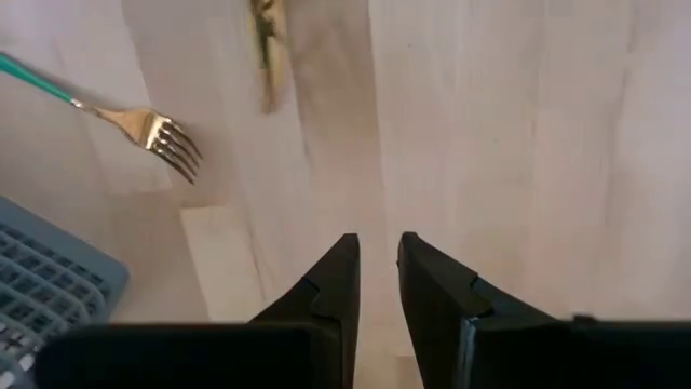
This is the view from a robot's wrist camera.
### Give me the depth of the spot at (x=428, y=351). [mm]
It's about 80 millimetres away.

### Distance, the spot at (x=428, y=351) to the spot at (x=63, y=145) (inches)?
10.3 inches or so.

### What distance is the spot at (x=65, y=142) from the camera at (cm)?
The camera is 22.8 centimetres from the spot at (x=65, y=142).

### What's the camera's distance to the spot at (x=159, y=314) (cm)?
Maybe 26.8 centimetres.

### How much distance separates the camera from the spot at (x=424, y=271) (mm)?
The spot at (x=424, y=271) sits about 79 millimetres away.

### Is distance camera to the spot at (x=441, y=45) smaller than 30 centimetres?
yes

